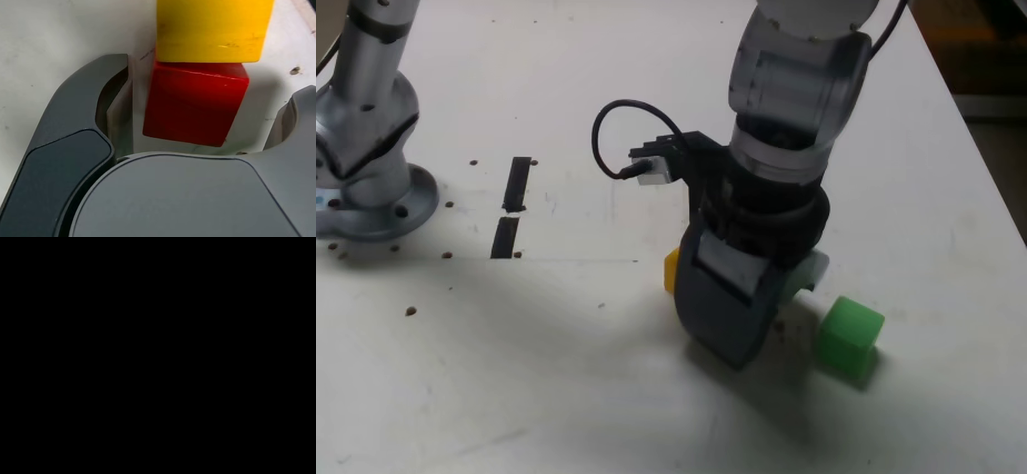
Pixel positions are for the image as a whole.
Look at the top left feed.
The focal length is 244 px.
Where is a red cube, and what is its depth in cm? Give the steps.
Pixel: (194, 103)
Opposite edges: (148, 93), (238, 107)
Span in pixels = √((238 − 148)² + (107 − 93)²) = 91 px
Actual span ≈ 4.0 cm
Distance from the camera = focal length × actual span / span in pixels = 244 × 4.0 / 91 = 10.7 cm
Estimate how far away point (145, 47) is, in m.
0.13
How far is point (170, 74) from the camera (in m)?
0.10
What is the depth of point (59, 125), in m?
0.08
